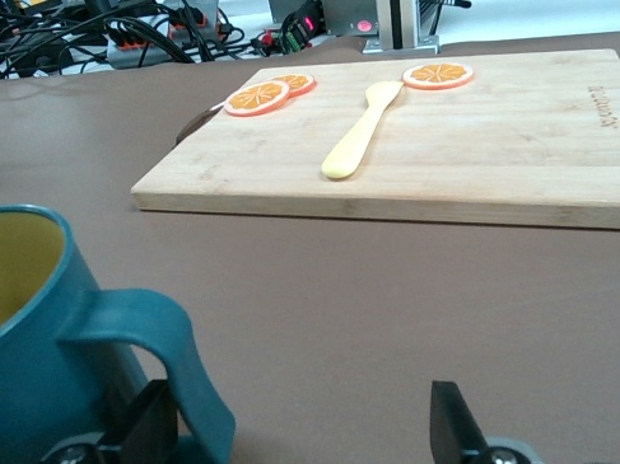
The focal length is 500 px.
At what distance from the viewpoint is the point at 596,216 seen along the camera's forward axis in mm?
244

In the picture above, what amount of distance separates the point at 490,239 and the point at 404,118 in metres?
0.134

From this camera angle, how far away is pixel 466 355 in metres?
0.201

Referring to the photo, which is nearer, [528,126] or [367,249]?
[367,249]

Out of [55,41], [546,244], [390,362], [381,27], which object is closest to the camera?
[390,362]

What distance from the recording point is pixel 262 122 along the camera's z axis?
1.294 feet

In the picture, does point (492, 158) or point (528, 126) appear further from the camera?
point (528, 126)

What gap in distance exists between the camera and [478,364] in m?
0.196

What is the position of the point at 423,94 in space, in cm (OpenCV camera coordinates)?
(9.0, -10.9, 38.7)

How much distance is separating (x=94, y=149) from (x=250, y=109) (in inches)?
6.10

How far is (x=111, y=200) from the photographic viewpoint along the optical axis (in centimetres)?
36.6

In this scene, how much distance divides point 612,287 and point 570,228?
46mm

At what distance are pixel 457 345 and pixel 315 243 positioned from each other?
10.4 cm

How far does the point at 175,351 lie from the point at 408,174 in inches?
7.83

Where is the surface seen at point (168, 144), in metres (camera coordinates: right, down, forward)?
(-0.122, -0.076, 0.434)

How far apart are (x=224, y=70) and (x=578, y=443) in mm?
534

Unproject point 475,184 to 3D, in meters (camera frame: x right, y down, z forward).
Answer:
(0.093, -0.026, 0.272)

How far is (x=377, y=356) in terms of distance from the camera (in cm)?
20.8

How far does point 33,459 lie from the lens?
120 mm

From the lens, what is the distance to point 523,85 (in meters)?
0.368

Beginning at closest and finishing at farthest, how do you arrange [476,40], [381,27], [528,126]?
[528,126] < [381,27] < [476,40]

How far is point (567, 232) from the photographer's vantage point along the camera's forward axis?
0.824 ft

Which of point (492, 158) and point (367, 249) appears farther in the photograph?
point (492, 158)
